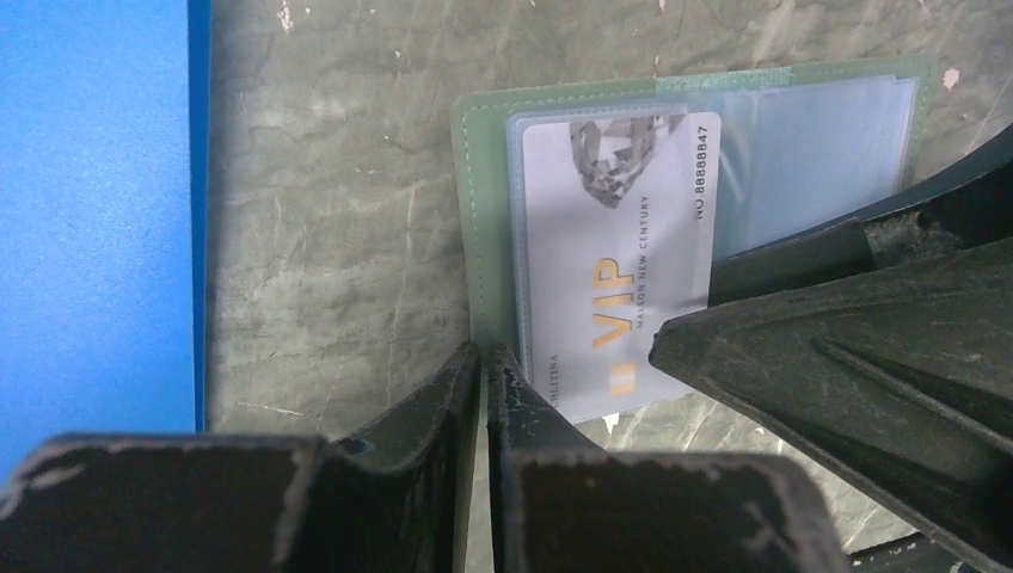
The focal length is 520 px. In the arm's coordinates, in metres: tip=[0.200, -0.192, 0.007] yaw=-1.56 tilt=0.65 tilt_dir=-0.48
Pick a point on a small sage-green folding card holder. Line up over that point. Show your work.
Small sage-green folding card holder: at (476, 238)
Where the gripper would land: (480, 345)
Gap right in the picture ≈ -0.002 m
Gap up in the picture ≈ 0.033 m
Picture right, in the arm's axes = (cos(yaw), sin(yaw)) = (cos(-1.56), sin(-1.56)) = (0.011, -1.000)
Picture up, in the arm's axes = (-sin(yaw), cos(yaw)) = (1.000, 0.011)
Move = gap right × picture right + gap up × picture up = -0.002 × (0.011, -1.000) + 0.033 × (1.000, 0.011) = (0.033, 0.002) m
New position = tip + move = (0.200, -0.192) + (0.033, 0.002) = (0.233, -0.190) m
Distance to move = √(0.033² + 0.002²) = 0.033 m
Lined up to begin with (within 0.02 m)? 0.033 ≥ 0.02, so no
